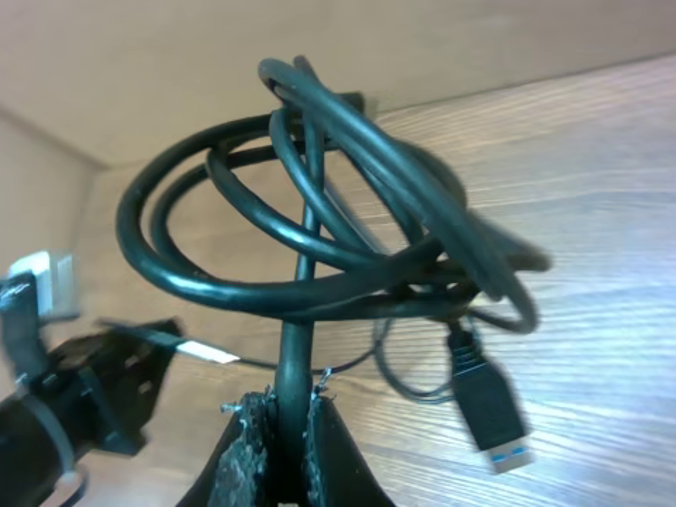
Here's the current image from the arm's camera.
Q: From where the camera stands, is the surface at (197,121) or the surface at (423,76) closer?
[A] the surface at (423,76) [B] the surface at (197,121)
A: A
Q: Tell me which of the surface at (635,297) and the surface at (128,338) sits nearer to the lens.
[A] the surface at (128,338) [B] the surface at (635,297)
A: A
Q: Would you say the surface at (500,33) is behind the surface at (418,75), depth-wise, from the camera's view?
[A] No [B] Yes
A: A
